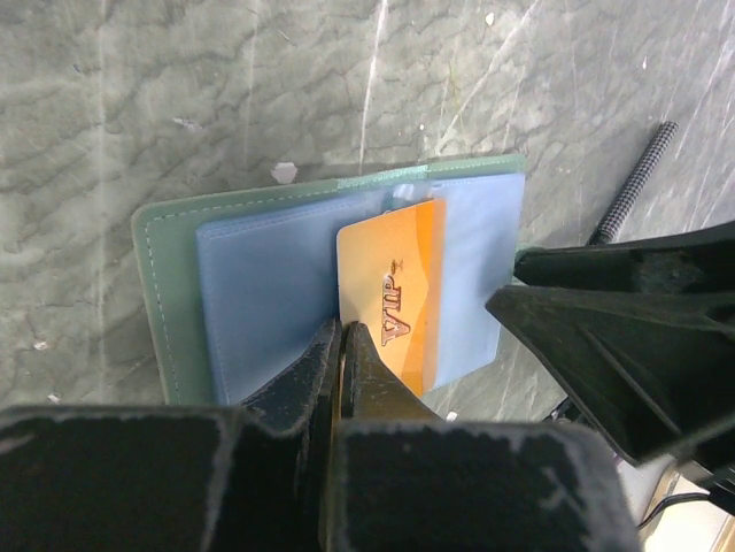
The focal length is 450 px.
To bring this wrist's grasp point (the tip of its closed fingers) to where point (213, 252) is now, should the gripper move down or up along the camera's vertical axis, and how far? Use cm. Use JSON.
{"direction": "up", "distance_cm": 2.6}

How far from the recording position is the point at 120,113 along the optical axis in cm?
10.1

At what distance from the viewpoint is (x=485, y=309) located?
0.686 feet

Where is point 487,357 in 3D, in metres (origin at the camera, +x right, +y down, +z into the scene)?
(0.060, 0.039, 0.224)

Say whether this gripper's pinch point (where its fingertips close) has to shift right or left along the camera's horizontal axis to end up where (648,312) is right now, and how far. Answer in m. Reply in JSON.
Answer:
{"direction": "right", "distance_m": 0.091}

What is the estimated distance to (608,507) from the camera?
30 millimetres

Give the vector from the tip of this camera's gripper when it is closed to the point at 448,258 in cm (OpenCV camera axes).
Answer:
(3.2, -2.7, 3.2)

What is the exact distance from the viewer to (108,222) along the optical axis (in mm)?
107

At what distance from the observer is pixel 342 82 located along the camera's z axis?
13.4 cm

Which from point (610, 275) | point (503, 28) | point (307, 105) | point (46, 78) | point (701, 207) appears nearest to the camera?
point (46, 78)

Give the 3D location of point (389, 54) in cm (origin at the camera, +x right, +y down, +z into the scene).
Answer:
(0.7, -7.0, 14.0)

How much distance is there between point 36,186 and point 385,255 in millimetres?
99

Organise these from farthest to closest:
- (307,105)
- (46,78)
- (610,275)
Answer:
(610,275), (307,105), (46,78)

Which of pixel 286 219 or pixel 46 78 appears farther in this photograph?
pixel 286 219

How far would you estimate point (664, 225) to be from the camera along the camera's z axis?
33.8 centimetres

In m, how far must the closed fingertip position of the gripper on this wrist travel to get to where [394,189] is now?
0.05

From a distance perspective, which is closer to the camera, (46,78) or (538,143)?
(46,78)

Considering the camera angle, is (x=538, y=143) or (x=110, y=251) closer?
(x=110, y=251)

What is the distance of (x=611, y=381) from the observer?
0.17 m

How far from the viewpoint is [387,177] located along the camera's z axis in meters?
0.15

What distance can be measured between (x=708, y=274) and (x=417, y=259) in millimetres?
113

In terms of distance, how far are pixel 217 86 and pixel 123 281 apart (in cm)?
5.4

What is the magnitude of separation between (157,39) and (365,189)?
0.07 m

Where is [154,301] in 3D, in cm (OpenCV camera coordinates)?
(-5.7, 0.6, 12.0)

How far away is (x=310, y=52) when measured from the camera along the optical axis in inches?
4.90

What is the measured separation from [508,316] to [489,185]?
5.4 centimetres

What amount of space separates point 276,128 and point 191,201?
31mm
